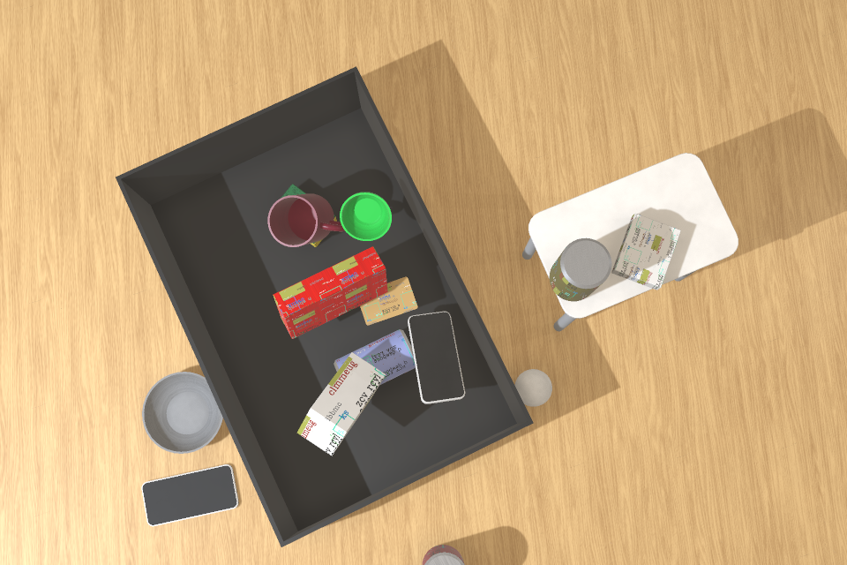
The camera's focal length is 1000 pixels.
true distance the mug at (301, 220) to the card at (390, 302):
0.2m
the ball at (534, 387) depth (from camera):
1.6m
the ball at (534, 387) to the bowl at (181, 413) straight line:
0.6m
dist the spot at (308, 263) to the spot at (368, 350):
0.2m
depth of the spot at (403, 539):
1.6m
